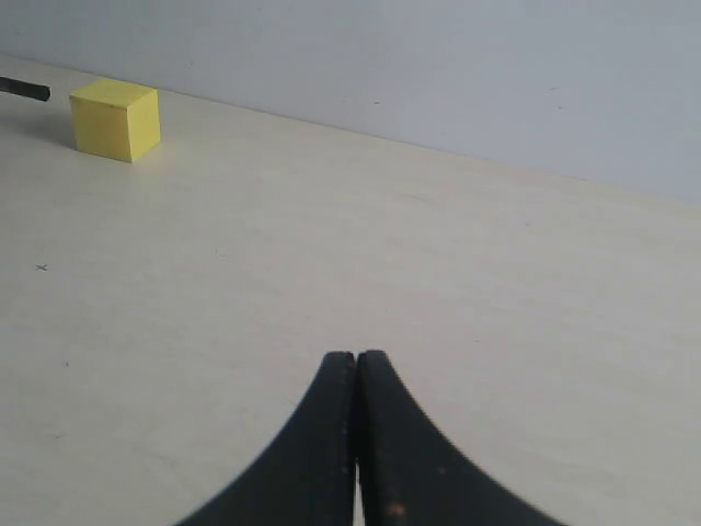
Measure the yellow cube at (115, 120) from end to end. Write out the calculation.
True span ≈ 7.4 cm
Opposite edges: (115, 80), (115, 159)
Span in the image = 159 - 80 = 79 px
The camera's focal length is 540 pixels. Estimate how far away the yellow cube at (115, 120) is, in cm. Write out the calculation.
Depth = focal length · true span / span in the image = 540 · 7.4 / 79 = 50.6 cm
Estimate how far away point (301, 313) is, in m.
0.361
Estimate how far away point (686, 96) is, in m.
0.522
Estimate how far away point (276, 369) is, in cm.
32.0
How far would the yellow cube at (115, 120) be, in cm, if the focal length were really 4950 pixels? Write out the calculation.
Depth = focal length · true span / span in the image = 4950 · 7.4 / 79 = 463.7 cm
